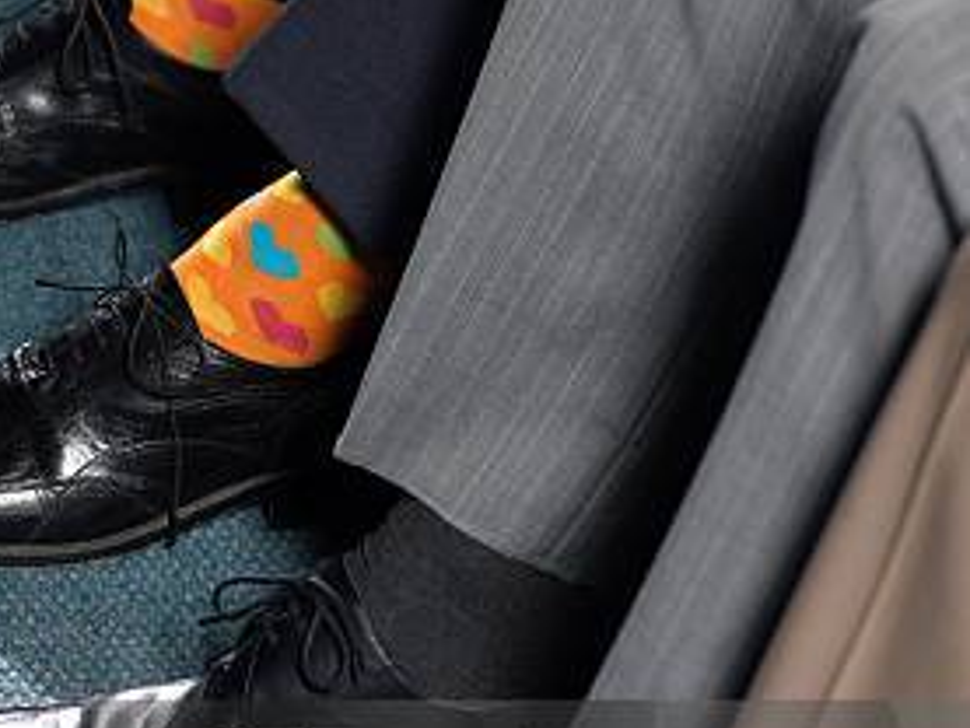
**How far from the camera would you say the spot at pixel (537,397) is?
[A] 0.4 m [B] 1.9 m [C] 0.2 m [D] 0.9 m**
B

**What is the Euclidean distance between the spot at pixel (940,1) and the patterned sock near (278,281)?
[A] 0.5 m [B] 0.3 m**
A

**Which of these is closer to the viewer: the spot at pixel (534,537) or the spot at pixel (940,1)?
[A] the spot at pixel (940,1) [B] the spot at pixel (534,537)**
A

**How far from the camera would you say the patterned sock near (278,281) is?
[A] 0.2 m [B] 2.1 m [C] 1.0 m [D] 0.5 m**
B

